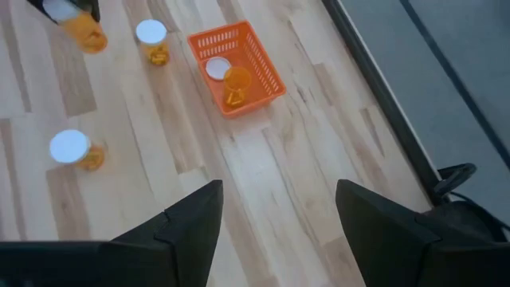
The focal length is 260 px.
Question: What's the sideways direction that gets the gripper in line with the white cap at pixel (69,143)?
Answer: Left

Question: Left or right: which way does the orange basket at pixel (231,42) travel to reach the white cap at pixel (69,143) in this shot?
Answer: Left

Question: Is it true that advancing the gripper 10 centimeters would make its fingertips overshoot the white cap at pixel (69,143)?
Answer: No

